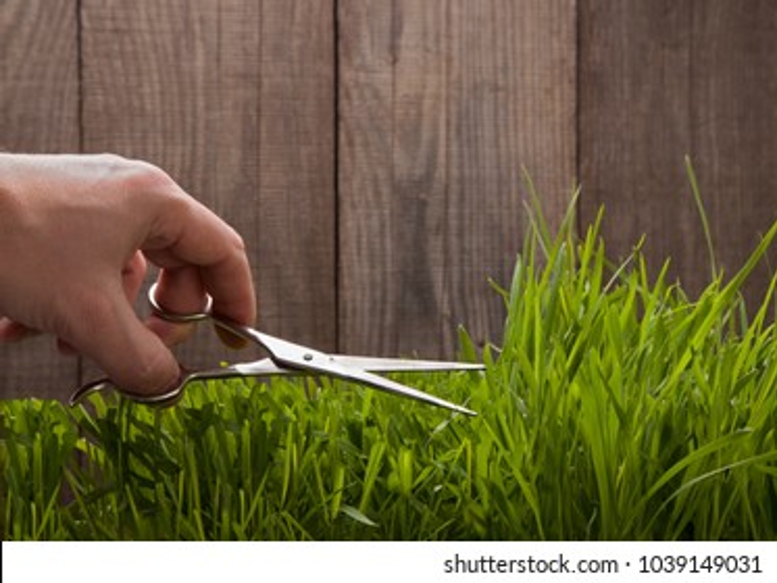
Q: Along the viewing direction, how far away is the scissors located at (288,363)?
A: 95 centimeters
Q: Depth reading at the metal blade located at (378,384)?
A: 93 centimeters
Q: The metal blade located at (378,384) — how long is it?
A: 8 centimeters
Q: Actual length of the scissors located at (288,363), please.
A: 17 centimeters
